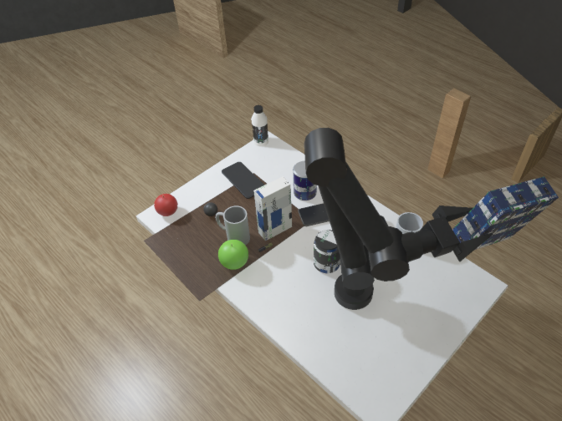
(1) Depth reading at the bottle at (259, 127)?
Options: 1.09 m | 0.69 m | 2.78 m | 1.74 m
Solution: 1.74 m
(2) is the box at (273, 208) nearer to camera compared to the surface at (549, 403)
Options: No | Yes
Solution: Yes
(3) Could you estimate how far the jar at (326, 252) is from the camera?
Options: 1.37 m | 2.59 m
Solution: 1.37 m
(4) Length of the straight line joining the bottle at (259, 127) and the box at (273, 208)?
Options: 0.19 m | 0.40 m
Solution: 0.40 m
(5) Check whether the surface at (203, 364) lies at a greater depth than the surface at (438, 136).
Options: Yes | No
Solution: No
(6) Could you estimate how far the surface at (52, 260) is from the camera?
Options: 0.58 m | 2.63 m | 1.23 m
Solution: 2.63 m
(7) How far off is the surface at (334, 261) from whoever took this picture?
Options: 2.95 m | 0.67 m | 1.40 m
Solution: 1.40 m
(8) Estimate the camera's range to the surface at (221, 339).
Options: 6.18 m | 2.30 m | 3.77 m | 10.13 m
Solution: 2.30 m
